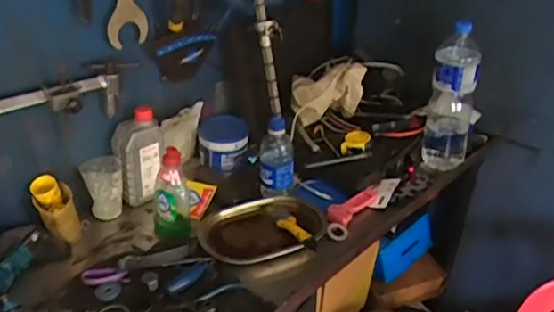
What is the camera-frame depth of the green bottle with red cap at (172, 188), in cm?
91.6
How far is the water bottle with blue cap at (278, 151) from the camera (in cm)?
101.6
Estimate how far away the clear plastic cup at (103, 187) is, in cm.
96.7
